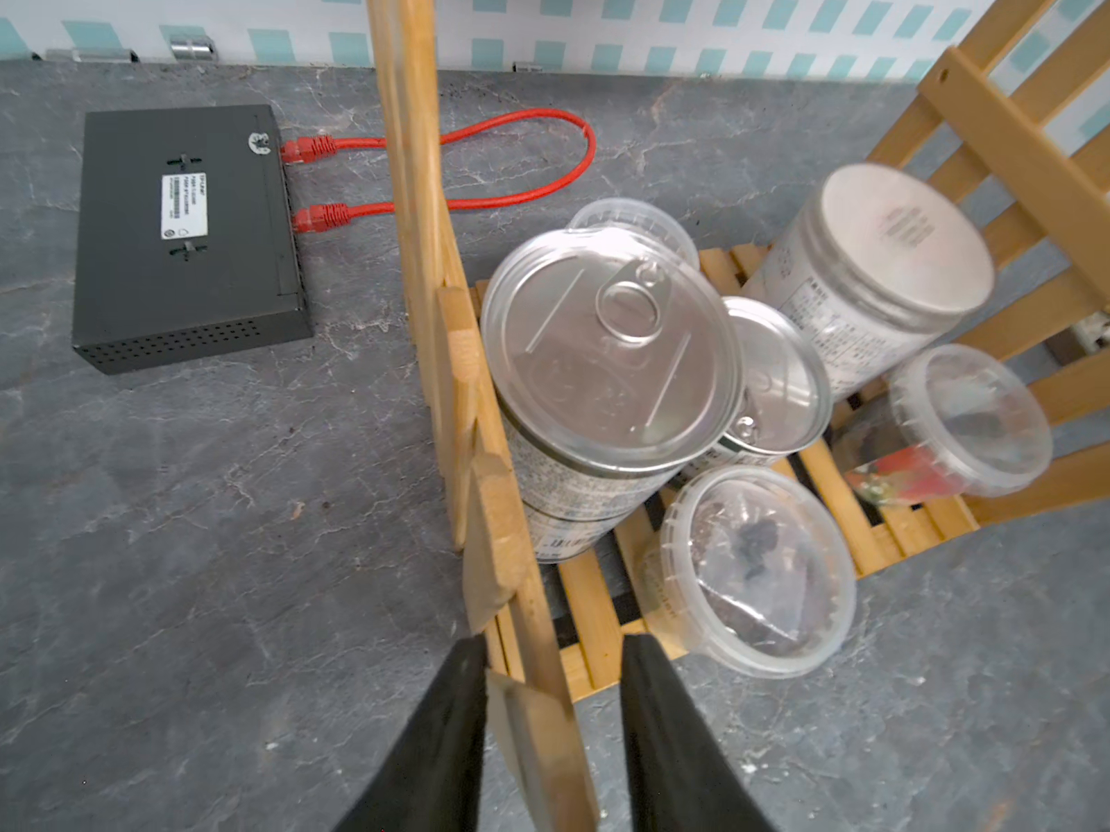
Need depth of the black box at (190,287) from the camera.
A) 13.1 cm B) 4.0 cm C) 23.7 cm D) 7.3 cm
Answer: C
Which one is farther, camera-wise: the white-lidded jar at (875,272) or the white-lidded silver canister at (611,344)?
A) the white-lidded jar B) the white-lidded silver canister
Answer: A
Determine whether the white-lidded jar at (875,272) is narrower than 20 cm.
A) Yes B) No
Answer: A
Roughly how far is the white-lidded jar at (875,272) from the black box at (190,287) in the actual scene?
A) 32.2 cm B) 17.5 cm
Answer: A
